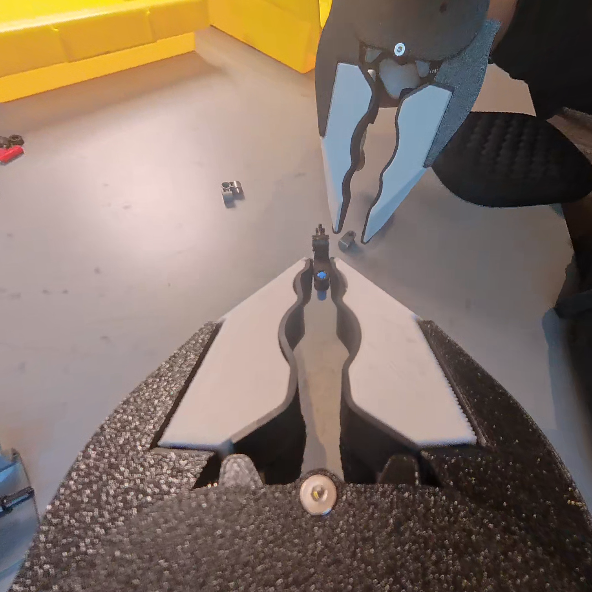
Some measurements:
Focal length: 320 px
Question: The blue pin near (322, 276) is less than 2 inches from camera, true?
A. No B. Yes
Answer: A. No

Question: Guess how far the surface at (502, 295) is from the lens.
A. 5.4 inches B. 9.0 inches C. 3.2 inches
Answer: B. 9.0 inches

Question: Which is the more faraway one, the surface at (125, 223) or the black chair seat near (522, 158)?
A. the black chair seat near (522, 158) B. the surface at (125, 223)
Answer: A. the black chair seat near (522, 158)

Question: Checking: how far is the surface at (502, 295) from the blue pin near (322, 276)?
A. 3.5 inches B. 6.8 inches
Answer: B. 6.8 inches

